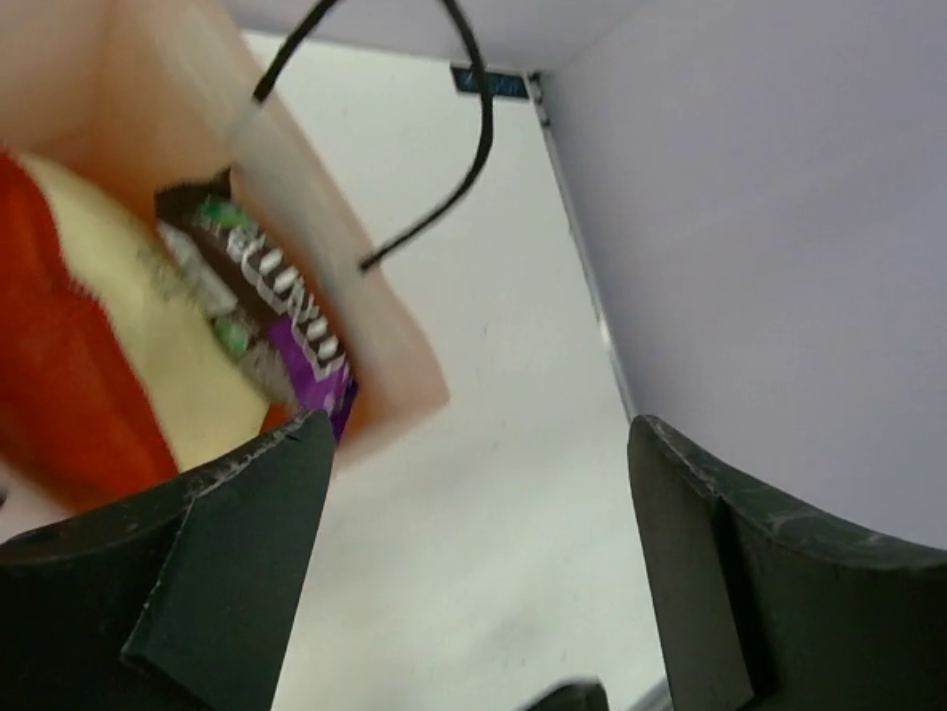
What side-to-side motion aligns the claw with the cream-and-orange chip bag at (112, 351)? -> Maybe 13.2 cm to the left.
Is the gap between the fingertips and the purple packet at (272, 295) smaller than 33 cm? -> Yep
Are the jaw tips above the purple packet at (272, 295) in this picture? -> Nope.
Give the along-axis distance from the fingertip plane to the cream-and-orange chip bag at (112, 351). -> Approx. 5.8 cm.
